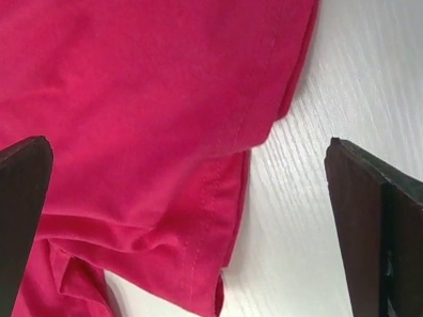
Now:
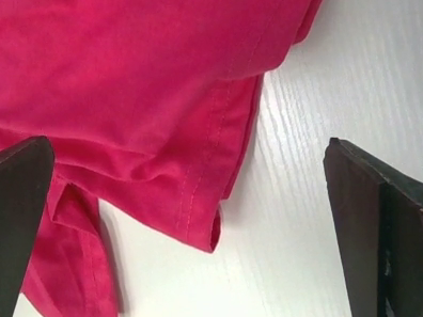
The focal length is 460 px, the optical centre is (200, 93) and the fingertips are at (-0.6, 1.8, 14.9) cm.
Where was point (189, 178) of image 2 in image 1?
[188, 249]
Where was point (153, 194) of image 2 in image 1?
[155, 263]
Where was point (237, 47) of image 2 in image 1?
[222, 124]
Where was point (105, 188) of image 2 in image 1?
[108, 259]
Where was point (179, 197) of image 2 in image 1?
[180, 267]
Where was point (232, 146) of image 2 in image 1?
[227, 216]
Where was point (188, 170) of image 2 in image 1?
[187, 241]
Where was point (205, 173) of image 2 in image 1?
[203, 244]
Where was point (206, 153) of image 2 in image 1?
[203, 223]
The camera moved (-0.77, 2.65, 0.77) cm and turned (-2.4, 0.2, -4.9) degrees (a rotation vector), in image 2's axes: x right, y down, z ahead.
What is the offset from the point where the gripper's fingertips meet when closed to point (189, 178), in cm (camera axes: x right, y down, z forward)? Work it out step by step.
In image 1: (188, 249)
Lens distortion: small
Without the rotation = (188, 249) rotated by (2.4, -0.2, 4.9) degrees = (174, 226)
Parallax in y = 226 - 178 = 48 px
Pixels from centre = 226 - 93 = 133 px
Depth = (focal length × move down - pixels from centre × move ahead) / parallax = (460 × 2.65 - 133 × 0.77) / 48 = (1219 - 102.41) / 48 = 1116.59 / 48 = 23.3 cm
Right of the camera = (x - centre x) × depth / focal length = (189 - 200) × 23.3 / 460 = -0.6 cm
Down from the camera = (y - centre y) × depth / focal length = (178 - 93) × 23.3 / 460 = 4.3 cm
Offset = (right, down, depth) - fingertips = (-0.6, 4.3, 23.3) - (-0.6, 1.8, 14.9) = (0.0, 2.5, 8.4) cm
Between the fingers? no
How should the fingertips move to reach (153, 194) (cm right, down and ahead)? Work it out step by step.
In image 1: (155, 263)
Lens distortion: small
Without the rotation = (155, 263) rotated by (2.4, -0.2, 4.9) degrees = (141, 237)
Parallax in y = 237 - 194 = 43 px
Pixels from centre = 237 - 93 = 144 px
Depth = (focal length × move down - pixels from centre × move ahead) / parallax = (460 × 2.65 - 144 × 0.77) / 43 = (1219 - 110.88) / 43 = 1108.12 / 43 = 25.8 cm
Right of the camera = (x - centre x) × depth / focal length = (153 - 200) × 25.8 / 460 = -2.6 cm
Down from the camera = (y - centre y) × depth / focal length = (194 - 93) × 25.8 / 460 = 5.7 cm
Offset = (right, down, depth) - fingertips = (-2.6, 5.7, 25.8) - (-0.6, 1.8, 14.9) = (-2.0, 3.9, 10.9) cm
Between the fingers? no
